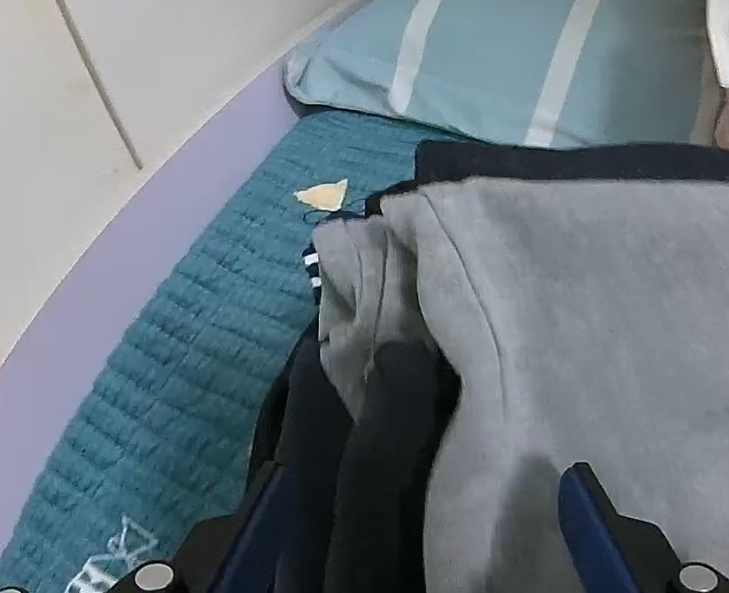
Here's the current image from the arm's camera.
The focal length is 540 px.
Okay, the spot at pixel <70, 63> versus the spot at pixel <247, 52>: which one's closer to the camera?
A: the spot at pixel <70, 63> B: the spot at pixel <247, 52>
A
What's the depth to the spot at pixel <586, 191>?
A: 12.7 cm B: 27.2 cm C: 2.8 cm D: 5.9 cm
A
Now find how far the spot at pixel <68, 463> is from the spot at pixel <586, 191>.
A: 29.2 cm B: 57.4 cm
A
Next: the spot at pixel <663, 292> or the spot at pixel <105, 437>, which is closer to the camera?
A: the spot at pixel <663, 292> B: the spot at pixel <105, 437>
A
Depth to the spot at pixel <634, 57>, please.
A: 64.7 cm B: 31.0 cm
B
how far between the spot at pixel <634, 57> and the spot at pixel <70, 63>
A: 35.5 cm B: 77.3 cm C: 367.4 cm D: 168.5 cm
A
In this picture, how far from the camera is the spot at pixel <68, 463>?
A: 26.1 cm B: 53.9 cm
A
